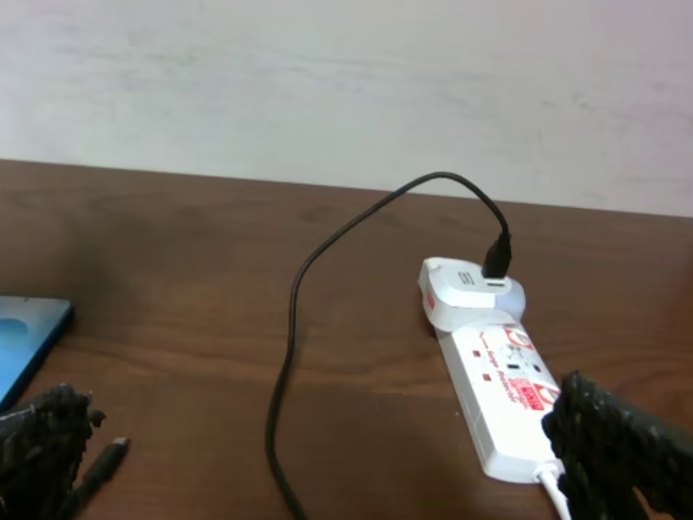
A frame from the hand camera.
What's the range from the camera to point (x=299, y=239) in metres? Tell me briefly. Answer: About 0.483 metres from the camera.
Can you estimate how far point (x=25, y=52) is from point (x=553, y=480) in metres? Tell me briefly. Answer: About 0.645 metres apart.
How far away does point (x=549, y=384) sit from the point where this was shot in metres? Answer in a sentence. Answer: It's 0.312 metres away.
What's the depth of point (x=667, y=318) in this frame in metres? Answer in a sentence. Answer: Point (x=667, y=318) sits about 0.438 metres away.
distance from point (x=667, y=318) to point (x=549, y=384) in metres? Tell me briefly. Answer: Around 0.201 metres.
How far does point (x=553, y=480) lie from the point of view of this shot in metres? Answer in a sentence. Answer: It's roughly 0.269 metres from the lens.
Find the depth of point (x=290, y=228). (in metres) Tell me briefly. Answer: Roughly 0.499 metres.
